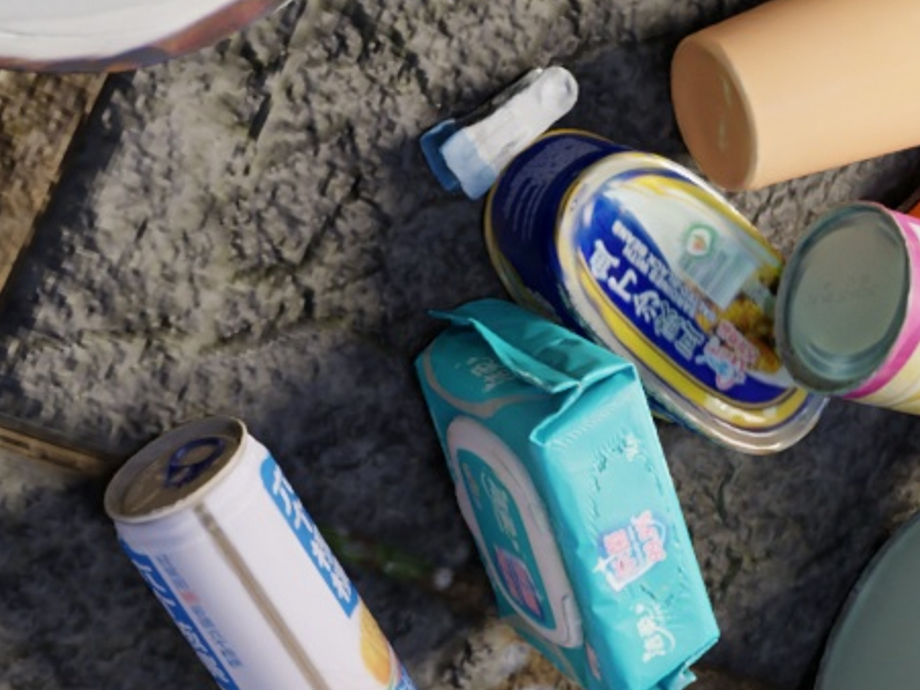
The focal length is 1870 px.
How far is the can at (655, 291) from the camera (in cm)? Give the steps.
Opposite edges: (509, 163), (825, 409)
True size ≈ 14.4 cm
Size in the image = sqrt((825 - 509)^2 + (409 - 163)^2) = 400 px
Distance from the camera = focal length * true size / size in the image = 1870 * 14.4 / 400 = 67.3 cm
